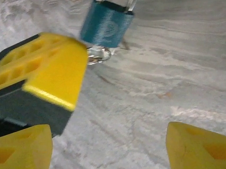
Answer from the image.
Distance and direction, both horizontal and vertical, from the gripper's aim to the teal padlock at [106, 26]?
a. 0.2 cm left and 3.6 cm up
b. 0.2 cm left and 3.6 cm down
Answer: a
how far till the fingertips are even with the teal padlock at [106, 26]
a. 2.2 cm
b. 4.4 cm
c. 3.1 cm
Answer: b
